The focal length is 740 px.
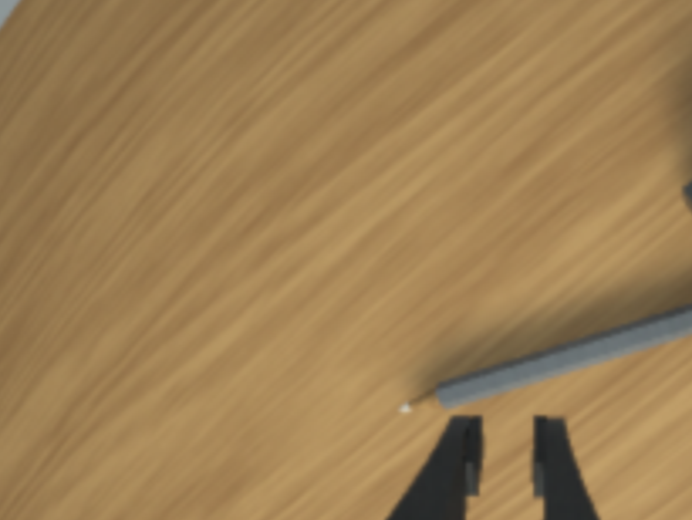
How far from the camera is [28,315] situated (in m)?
0.37

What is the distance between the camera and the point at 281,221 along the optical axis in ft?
0.99

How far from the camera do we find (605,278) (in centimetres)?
24.3

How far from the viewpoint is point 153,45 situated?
34.0 centimetres

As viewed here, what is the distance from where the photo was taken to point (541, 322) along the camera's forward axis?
252mm

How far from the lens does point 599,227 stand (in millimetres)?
245

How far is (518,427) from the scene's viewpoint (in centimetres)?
25.4

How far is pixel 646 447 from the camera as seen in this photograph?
9.18 inches
